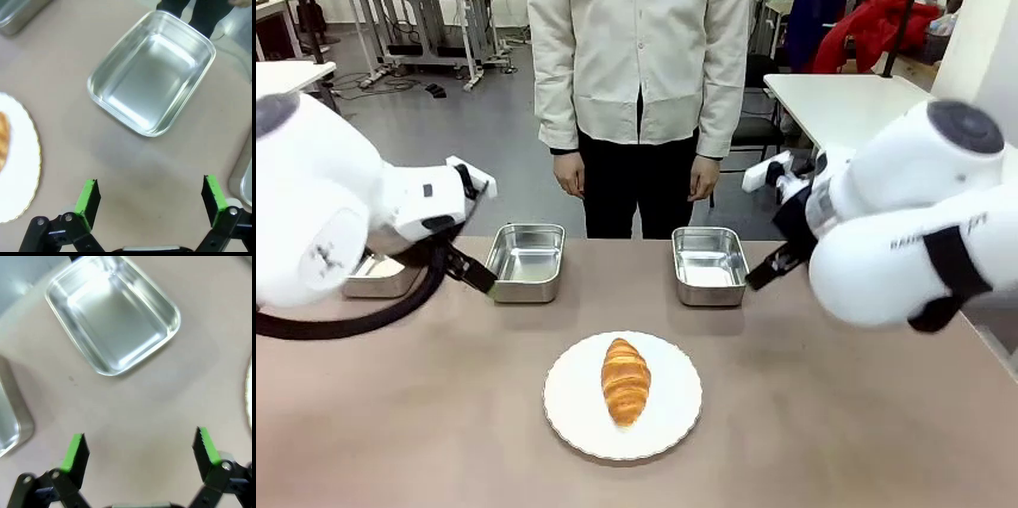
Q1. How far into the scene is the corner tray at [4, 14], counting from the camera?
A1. 31.7 cm.

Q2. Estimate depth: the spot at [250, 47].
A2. 137.9 cm.

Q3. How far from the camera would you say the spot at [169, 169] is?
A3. 28.3 cm.

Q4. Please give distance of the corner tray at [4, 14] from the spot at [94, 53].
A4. 26.1 cm.

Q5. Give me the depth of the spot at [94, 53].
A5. 30.9 cm.

